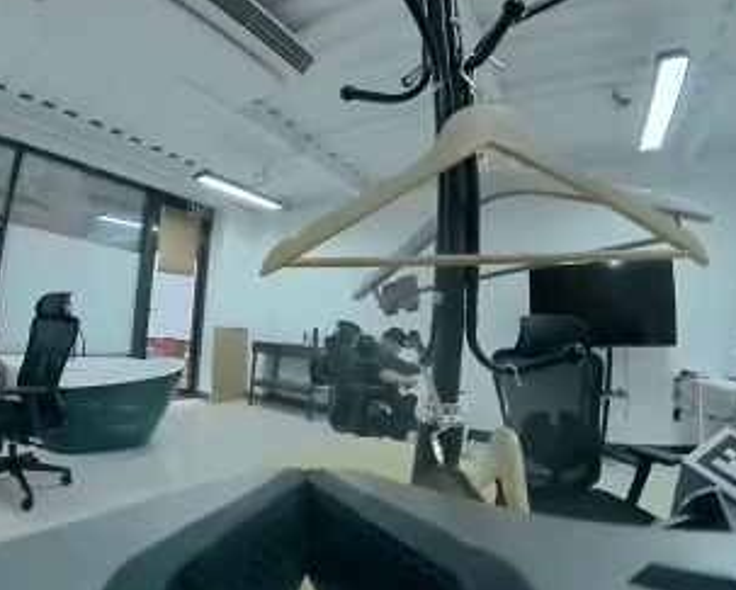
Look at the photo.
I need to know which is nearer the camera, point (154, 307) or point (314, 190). Point (154, 307)
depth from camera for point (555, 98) About 3.28 meters
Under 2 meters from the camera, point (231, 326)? No
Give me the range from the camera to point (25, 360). About 1.96 meters
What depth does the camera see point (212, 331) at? About 5.25 meters
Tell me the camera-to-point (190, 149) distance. About 4.24 meters
